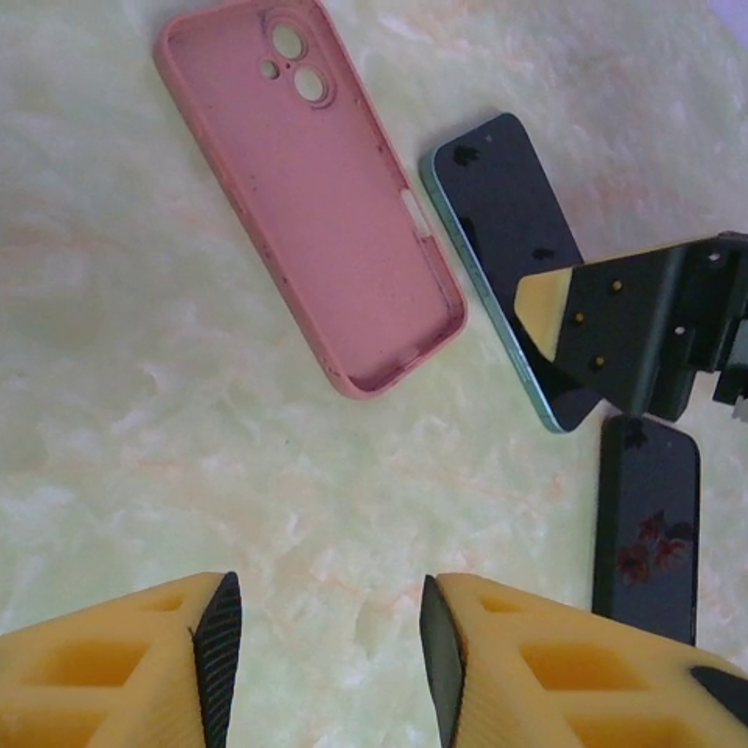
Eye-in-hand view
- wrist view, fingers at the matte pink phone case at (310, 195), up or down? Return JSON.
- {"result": "up"}
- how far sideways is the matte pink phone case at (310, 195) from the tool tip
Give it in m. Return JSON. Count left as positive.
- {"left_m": 0.010}
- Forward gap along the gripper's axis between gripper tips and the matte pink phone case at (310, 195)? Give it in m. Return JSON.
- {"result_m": 0.170}
